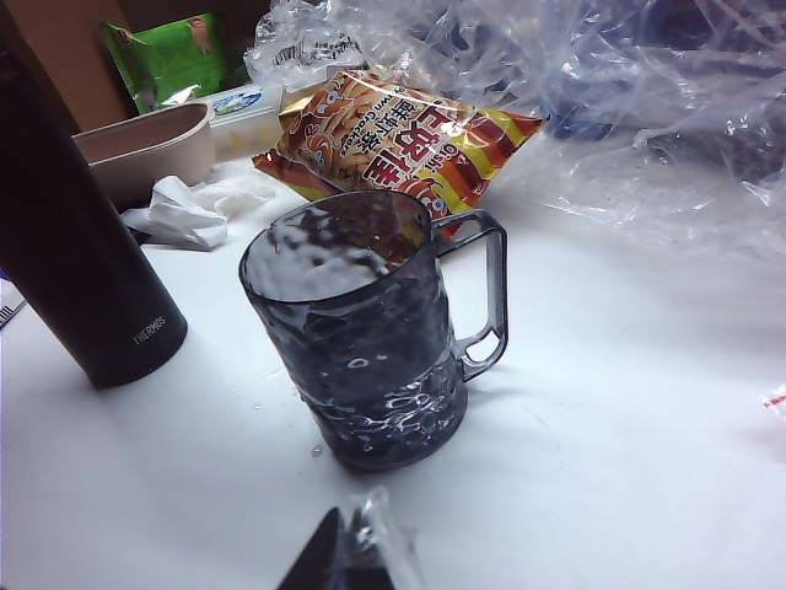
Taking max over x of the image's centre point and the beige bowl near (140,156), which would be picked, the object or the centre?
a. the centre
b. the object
a
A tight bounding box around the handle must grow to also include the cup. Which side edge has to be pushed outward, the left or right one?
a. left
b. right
a
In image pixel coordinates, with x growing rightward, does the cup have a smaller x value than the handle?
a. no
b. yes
b
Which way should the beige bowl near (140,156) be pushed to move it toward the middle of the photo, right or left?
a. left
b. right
b
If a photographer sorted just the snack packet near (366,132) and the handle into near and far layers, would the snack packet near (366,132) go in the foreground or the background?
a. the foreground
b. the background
b
